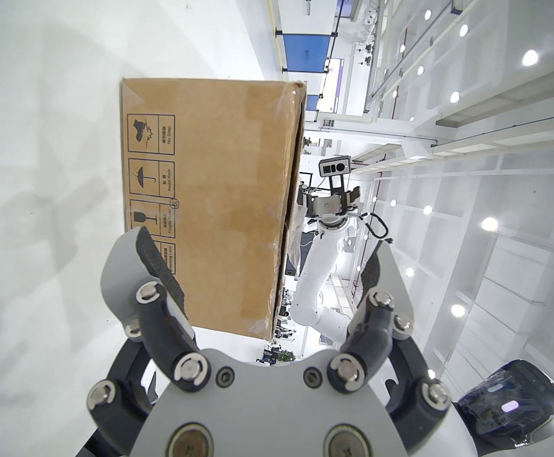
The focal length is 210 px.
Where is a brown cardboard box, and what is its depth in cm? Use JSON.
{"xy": [210, 152], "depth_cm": 17.5}
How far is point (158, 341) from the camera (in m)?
0.065
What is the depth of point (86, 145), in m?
0.155
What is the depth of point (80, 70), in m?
0.137
